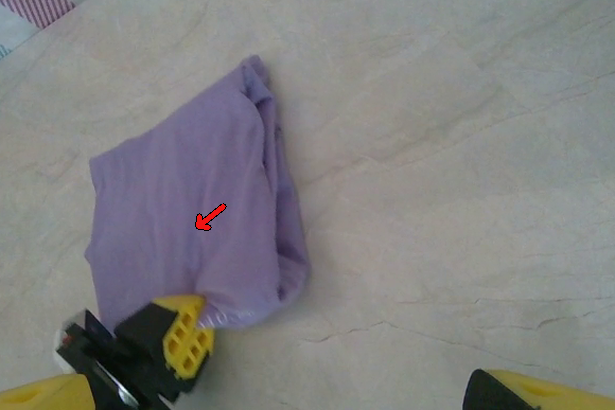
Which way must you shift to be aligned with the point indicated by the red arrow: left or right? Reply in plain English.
Left, no doubt.
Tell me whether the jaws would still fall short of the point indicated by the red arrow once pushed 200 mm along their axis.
Yes
